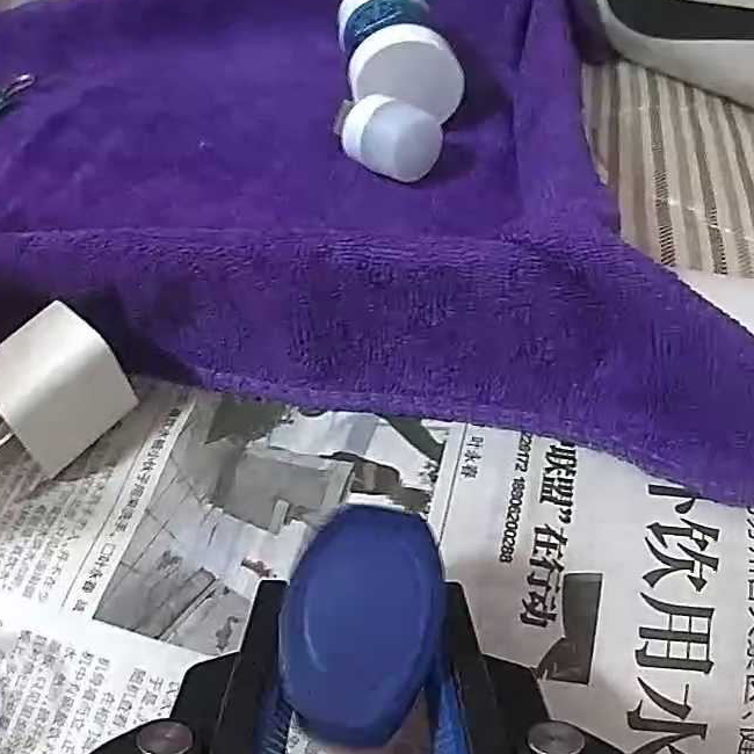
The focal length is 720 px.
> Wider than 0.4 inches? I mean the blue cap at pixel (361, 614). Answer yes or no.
Yes.
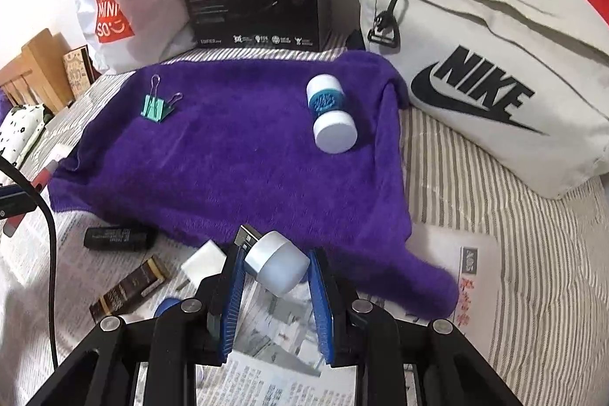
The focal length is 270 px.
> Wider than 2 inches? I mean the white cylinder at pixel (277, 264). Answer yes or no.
No.
